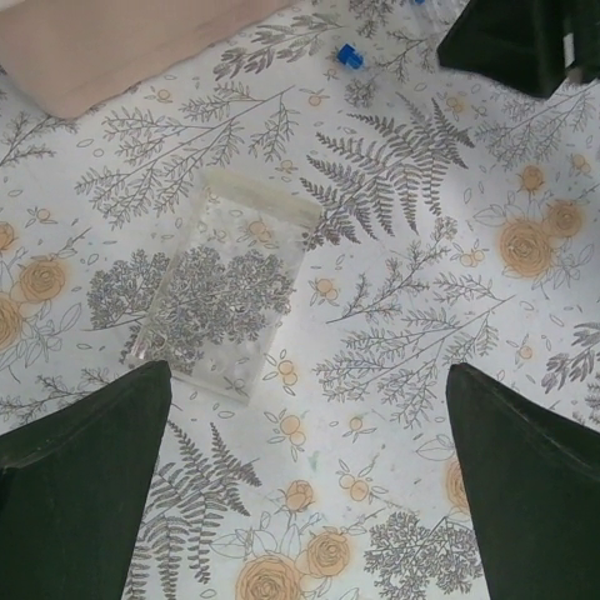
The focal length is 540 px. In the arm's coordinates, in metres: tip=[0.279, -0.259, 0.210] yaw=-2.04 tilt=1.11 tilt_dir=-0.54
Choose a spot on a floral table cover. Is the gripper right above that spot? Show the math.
Floral table cover: at (581, 240)
Going straight down, the gripper lands at: (265, 406)
Error right in the image ≈ 0.234 m
Error up in the image ≈ 0.124 m
Image right, in the arm's axes = (cos(yaw), sin(yaw)) = (cos(-2.04), sin(-2.04)) = (-0.452, -0.892)
Image up, in the arm's axes = (-sin(yaw), cos(yaw)) = (0.892, -0.452)
Move = error right * image right + error up * image up = 0.234 * (-0.452, -0.892) + 0.124 * (0.892, -0.452) = (0.005, -0.265) m
Goal = tip + move = (0.279, -0.259) + (0.005, -0.265) = (0.284, -0.524) m
Length of the move = sqrt(0.005^2 + (-0.265)^2) = 0.265 m
Lined up (within 0.02 m)? 0.265 >= 0.02, so no
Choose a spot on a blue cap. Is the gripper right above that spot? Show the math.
Blue cap: at (349, 56)
Going straight down, the gripper lands at: (265, 406)
Error right in the image ≈ 0.054 m
Error up in the image ≈ 0.253 m
Image right, in the arm's axes = (cos(yaw), sin(yaw)) = (cos(-2.04), sin(-2.04)) = (-0.452, -0.892)
Image up, in the arm's axes = (-sin(yaw), cos(yaw)) = (0.892, -0.452)
Move = error right * image right + error up * image up = 0.054 * (-0.452, -0.892) + 0.253 * (0.892, -0.452) = (0.201, -0.163) m
Goal = tip + move = (0.279, -0.259) + (0.201, -0.163) = (0.480, -0.422) m
Length of the move = sqrt(0.201^2 + (-0.163)^2) = 0.259 m
Lined up (within 0.02 m)? 0.259 >= 0.02, so no
